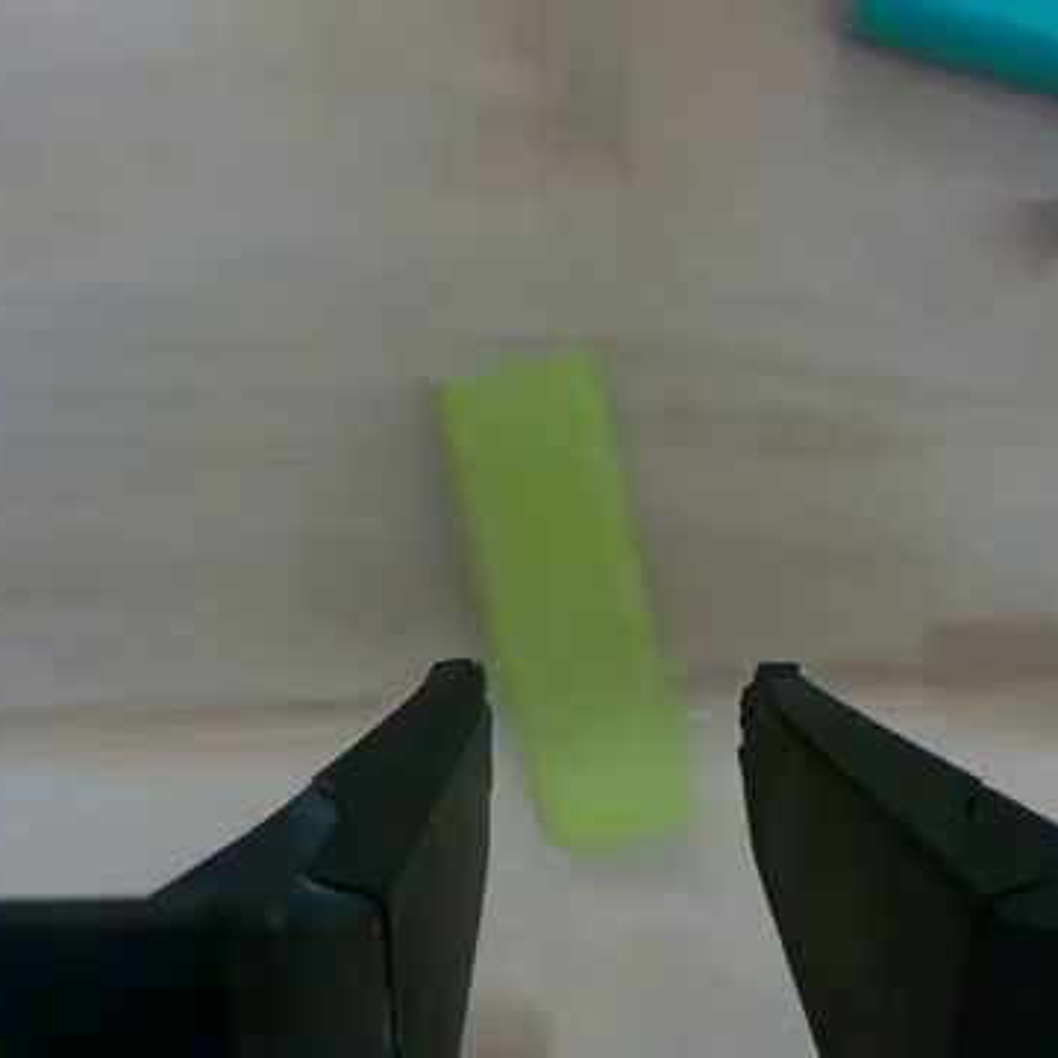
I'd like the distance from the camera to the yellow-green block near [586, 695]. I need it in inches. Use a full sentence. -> The camera sees the yellow-green block near [586, 695] at a depth of 5.8 inches.
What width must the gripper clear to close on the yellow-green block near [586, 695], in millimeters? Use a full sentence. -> The true width of the yellow-green block near [586, 695] is 25 millimeters.
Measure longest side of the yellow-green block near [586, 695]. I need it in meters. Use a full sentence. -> The longest side of the yellow-green block near [586, 695] is approximately 0.078 meters.
